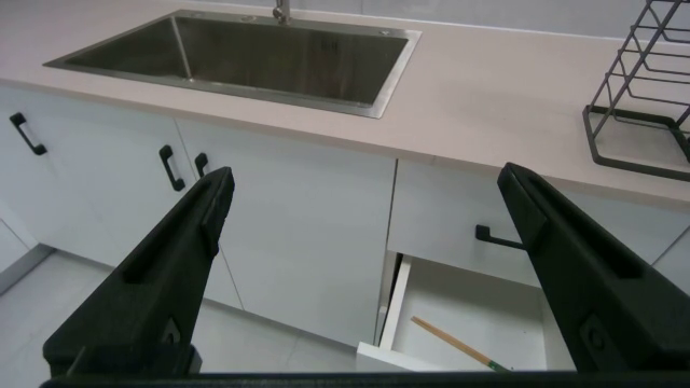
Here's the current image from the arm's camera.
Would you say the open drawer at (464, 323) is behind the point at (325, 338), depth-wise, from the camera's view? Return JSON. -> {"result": false}
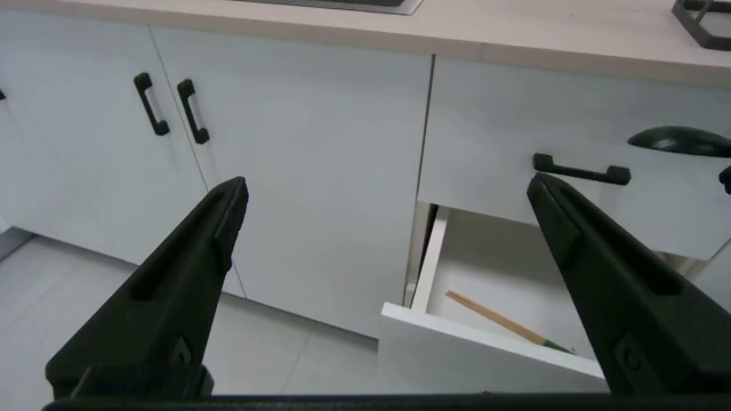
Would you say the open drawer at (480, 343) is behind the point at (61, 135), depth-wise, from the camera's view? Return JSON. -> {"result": false}
